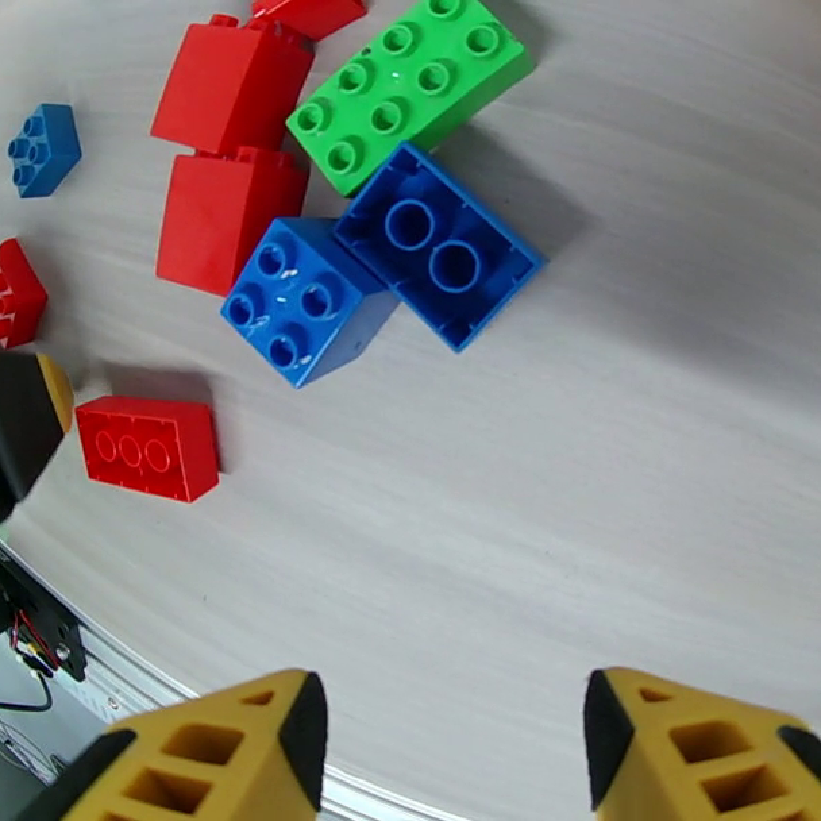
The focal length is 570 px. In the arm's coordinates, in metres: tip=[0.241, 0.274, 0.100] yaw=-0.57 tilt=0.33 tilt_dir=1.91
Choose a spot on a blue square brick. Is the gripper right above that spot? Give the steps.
Blue square brick: at (46, 149)
Where the gripper would land: (549, 498)
Gap right in the picture ≈ -0.203 m
Gap up in the picture ≈ 0.136 m
Picture right, in the arm's axes = (cos(yaw), sin(yaw)) = (cos(-0.57), sin(-0.57)) = (0.842, -0.540)
Picture up, in the arm's axes = (-sin(yaw), cos(yaw)) = (0.540, 0.842)
Move = gap right × picture right + gap up × picture up = -0.203 × (0.842, -0.540) + 0.136 × (0.540, 0.842) = (-0.097, 0.224) m
Target = tip + move = (0.241, 0.274) + (-0.097, 0.224) = (0.144, 0.498) m
Length of the move = √((-0.097)² + 0.224²) = 0.244 m
Lined up (within 0.02 m)? 0.244 ≥ 0.02, so no
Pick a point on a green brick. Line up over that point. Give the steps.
Green brick: at (447, 58)
Where the gripper would land: (549, 498)
Gap right in the picture ≈ -0.024 m
Gap up in the picture ≈ 0.125 m
Picture right, in the arm's axes = (cos(yaw), sin(yaw)) = (cos(-0.57), sin(-0.57)) = (0.842, -0.540)
Picture up, in the arm's axes = (-sin(yaw), cos(yaw)) = (0.540, 0.842)
Move = gap right × picture right + gap up × picture up = -0.024 × (0.842, -0.540) + 0.125 × (0.540, 0.842) = (0.047, 0.118) m
Target = tip + move = (0.241, 0.274) + (0.047, 0.118) = (0.288, 0.392) m
Length of the move = √(0.047² + 0.118²) = 0.127 m
Lined up to begin with (within 0.02 m)? 0.127 ≥ 0.02, so no
